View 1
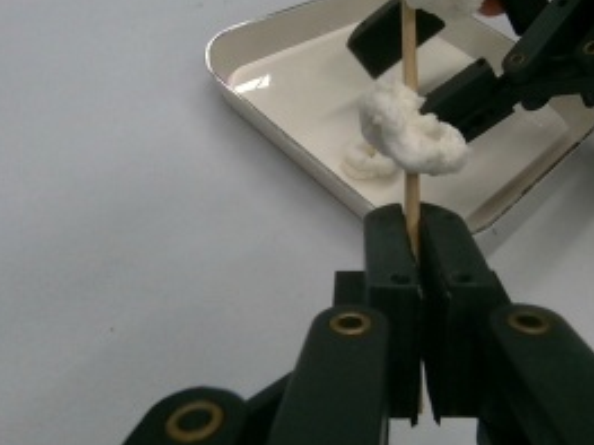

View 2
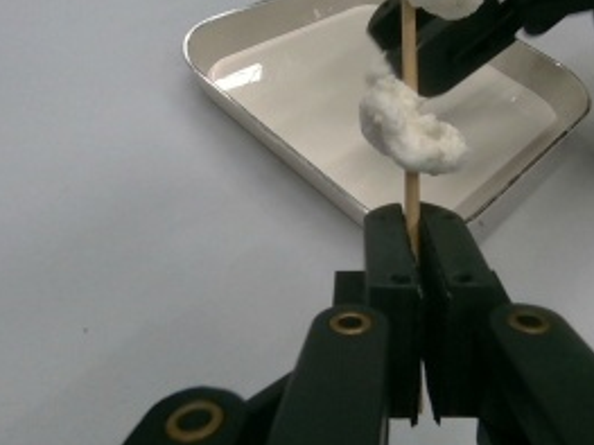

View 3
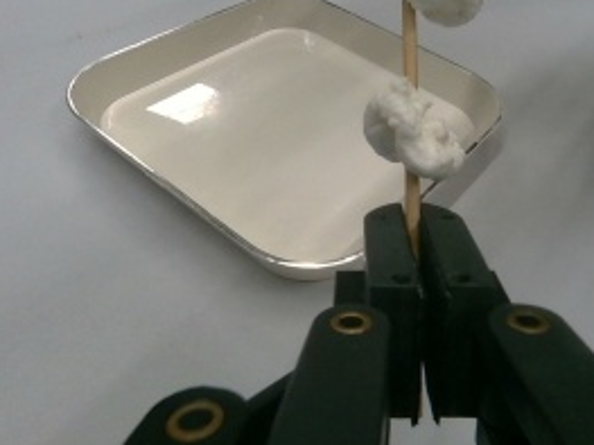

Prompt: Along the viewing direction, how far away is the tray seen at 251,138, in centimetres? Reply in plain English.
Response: Roughly 22.1 cm.

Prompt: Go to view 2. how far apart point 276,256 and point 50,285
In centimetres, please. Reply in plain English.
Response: ~7.0 cm

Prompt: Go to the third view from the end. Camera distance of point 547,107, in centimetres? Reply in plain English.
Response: That's 24.6 cm.

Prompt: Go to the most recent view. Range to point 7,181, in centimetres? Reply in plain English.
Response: It's about 20.2 cm away.

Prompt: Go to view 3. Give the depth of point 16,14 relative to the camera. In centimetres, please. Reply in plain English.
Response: Roughly 28.3 cm.

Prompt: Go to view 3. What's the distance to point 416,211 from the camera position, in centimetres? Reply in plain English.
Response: Close to 9.1 cm.

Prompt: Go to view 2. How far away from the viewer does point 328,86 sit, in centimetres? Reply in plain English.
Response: It's 23.3 cm away.

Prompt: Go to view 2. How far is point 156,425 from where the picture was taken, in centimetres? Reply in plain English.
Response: Around 5.7 cm.

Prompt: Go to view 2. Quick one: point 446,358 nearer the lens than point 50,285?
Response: Yes.

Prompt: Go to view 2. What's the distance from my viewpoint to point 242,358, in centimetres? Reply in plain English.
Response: Estimated at 15.1 cm.

